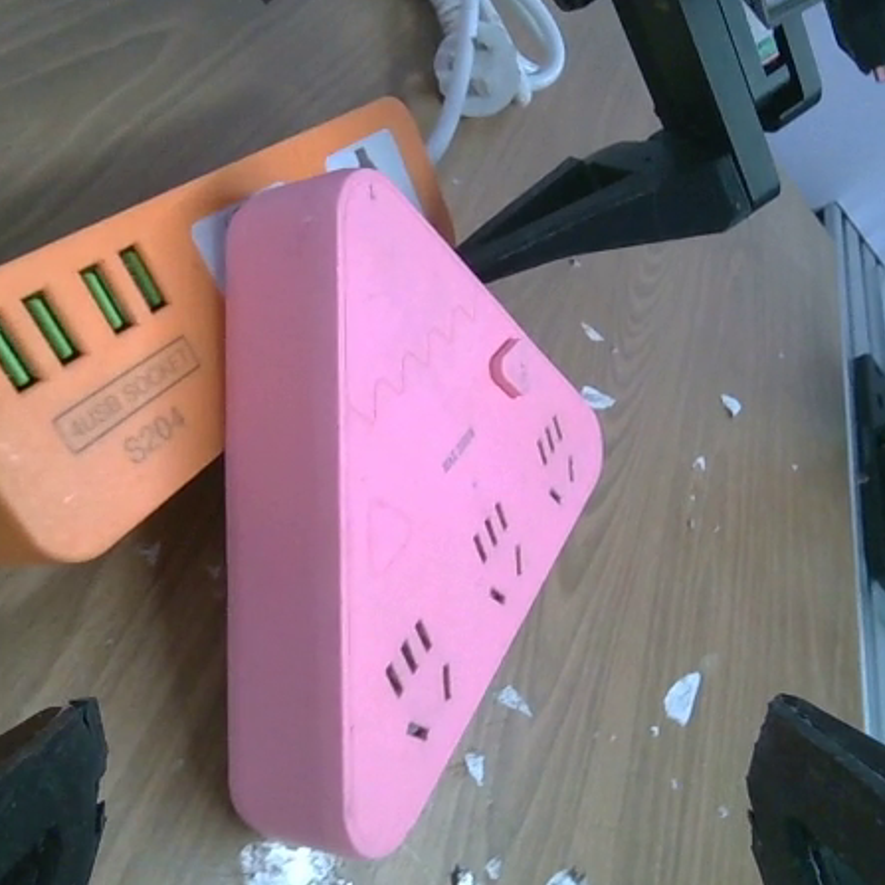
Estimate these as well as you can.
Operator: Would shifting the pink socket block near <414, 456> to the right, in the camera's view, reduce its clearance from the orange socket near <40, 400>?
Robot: no
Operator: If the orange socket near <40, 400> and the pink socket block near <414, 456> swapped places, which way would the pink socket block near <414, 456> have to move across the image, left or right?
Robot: left
